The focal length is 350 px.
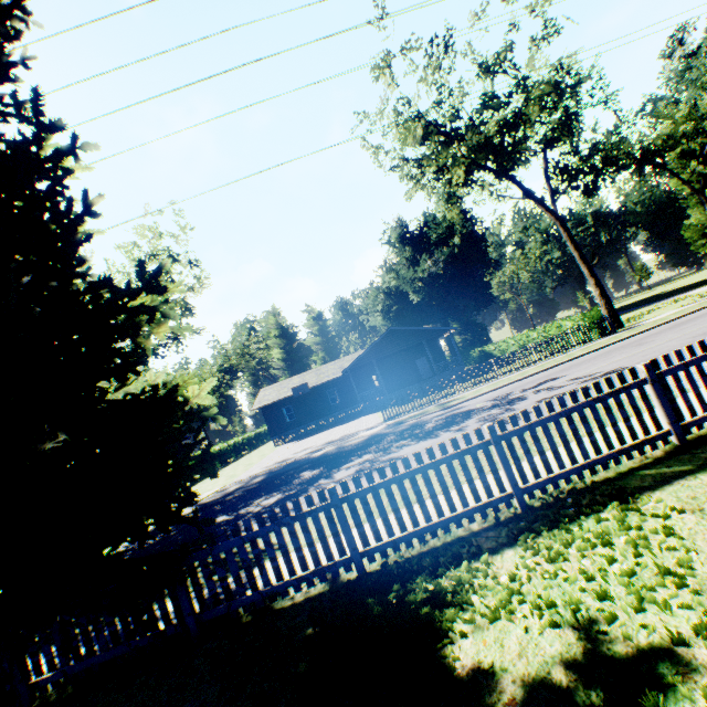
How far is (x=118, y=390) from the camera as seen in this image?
21.7 feet

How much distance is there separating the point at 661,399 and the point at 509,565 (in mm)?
3442

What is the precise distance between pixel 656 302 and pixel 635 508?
3921 centimetres

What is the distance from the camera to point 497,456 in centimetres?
518

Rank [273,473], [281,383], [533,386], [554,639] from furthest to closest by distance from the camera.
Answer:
[281,383]
[273,473]
[533,386]
[554,639]

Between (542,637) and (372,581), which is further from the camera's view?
(372,581)

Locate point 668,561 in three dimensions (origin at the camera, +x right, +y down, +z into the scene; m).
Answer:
(2.87, 1.89, 3.21)

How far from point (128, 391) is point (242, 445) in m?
44.0

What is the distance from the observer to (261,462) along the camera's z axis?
2684cm

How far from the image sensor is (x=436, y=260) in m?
44.3

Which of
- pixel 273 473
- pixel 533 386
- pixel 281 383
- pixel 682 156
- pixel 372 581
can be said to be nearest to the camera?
pixel 372 581

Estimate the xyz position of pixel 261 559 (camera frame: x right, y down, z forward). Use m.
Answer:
(-1.34, 3.00, 5.14)

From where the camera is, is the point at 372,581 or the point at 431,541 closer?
the point at 372,581

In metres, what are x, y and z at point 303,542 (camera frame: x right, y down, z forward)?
(-0.97, 3.66, 6.82)

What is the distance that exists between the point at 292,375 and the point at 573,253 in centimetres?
5471

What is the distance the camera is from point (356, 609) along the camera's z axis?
4250mm

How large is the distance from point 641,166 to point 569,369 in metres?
39.5

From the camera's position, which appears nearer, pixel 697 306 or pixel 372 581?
pixel 372 581

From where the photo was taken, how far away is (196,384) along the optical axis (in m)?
5.93

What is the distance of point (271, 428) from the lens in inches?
1459

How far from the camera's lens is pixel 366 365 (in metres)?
35.8

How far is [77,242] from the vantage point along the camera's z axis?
5723mm

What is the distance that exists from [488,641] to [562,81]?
899 inches
